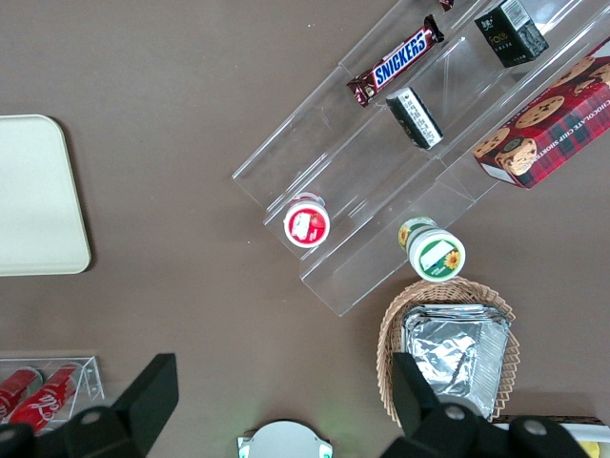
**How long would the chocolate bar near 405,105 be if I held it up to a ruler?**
7.3 cm

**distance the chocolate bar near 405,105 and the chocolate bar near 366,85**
10.0 cm

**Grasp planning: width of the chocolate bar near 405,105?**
3.1 cm

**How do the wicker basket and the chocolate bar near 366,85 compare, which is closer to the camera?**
The chocolate bar

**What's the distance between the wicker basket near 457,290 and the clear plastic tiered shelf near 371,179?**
23.4 cm

